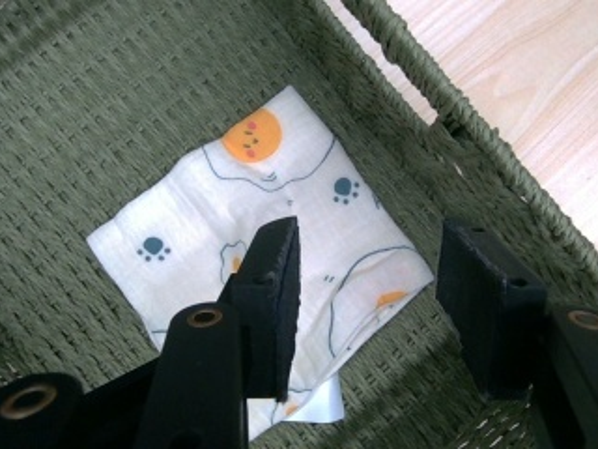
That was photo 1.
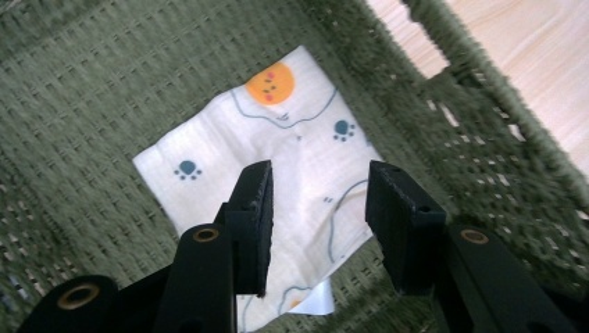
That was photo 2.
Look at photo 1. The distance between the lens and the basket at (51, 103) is 0.266 metres.
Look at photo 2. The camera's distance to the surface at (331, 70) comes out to 0.234 metres.
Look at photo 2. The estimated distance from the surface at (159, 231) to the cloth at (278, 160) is 0.105 metres.
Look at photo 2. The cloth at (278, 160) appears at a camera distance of 0.213 metres.
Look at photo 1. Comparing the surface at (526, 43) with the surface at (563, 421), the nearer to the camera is the surface at (563, 421).
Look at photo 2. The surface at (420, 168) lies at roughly 0.231 metres from the camera.
